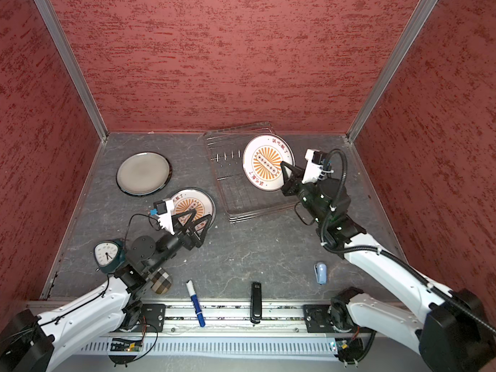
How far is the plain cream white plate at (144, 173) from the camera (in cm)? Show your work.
Real span ≈ 22.1 cm
Edges: (116, 173), (172, 173)
Apparent span = 172 − 116 = 56 px
Focal length ≈ 260 px
Distance from the camera = focal length × real span ÷ apparent span = 260 × 22.1 ÷ 56 = 102.6 cm
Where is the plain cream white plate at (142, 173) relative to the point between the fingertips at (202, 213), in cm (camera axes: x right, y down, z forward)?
-26.1, -9.5, 30.4
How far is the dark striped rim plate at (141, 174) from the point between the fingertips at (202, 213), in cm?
41.2
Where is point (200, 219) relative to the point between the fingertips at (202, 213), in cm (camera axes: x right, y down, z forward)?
-0.2, 0.3, -6.5
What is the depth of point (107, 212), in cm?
97.5
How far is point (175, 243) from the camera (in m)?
0.682
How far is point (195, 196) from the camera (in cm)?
99.0
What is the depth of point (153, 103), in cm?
114.7
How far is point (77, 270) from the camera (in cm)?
83.9
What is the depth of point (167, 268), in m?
0.848
